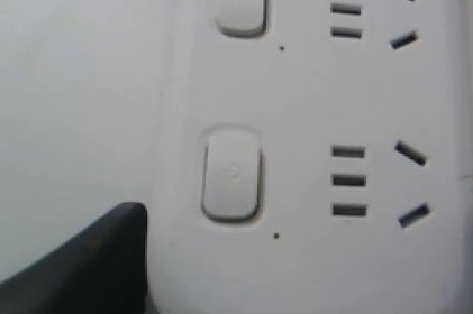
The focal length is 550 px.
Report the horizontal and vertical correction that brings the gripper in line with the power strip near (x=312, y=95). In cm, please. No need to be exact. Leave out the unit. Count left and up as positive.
[0, 3]
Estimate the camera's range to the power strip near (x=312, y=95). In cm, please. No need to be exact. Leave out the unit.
12
